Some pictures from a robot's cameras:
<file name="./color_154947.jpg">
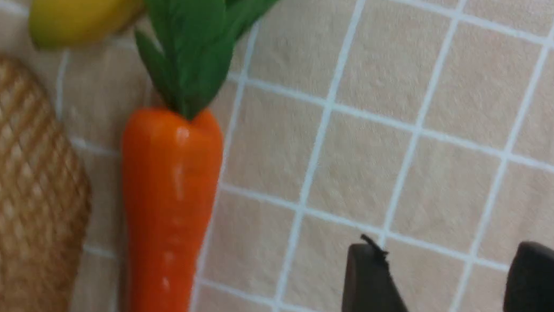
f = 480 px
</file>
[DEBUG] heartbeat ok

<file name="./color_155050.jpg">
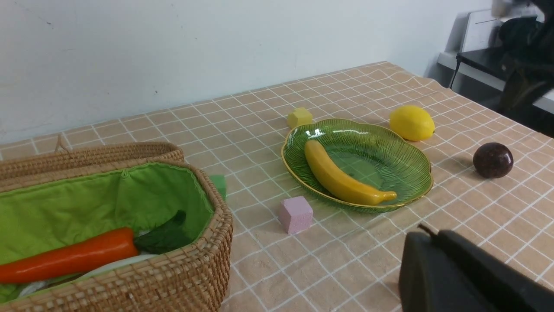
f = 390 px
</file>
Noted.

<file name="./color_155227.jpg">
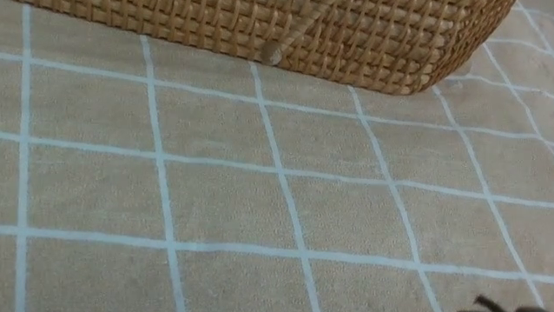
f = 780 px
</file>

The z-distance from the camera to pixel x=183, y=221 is 10.3 in.
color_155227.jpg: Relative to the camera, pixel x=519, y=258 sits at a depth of 12.6 in.
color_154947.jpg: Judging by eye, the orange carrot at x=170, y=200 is 7.8 in from the camera.
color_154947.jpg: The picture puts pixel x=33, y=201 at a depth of 6.5 in.
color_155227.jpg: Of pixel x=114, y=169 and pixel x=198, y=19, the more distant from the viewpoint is pixel x=198, y=19.
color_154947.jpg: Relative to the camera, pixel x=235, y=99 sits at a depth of 8.7 in.
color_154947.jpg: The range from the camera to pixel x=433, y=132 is 8.5 in.
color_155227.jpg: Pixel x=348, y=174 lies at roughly 12.4 in from the camera.
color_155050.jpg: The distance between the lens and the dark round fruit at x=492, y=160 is 27.2 in.
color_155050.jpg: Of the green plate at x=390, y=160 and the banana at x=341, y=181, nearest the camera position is the banana.
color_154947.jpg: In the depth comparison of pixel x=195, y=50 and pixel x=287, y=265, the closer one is pixel x=195, y=50.
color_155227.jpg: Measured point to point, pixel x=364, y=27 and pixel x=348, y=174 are 2.4 in apart.
